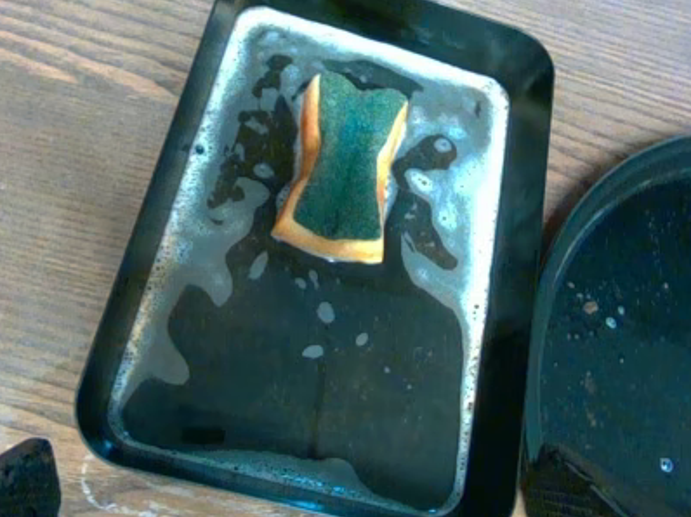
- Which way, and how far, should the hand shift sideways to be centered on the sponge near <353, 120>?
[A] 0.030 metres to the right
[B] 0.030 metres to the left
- [A] 0.030 metres to the right
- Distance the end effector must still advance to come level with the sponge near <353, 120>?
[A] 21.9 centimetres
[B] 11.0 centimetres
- [A] 21.9 centimetres
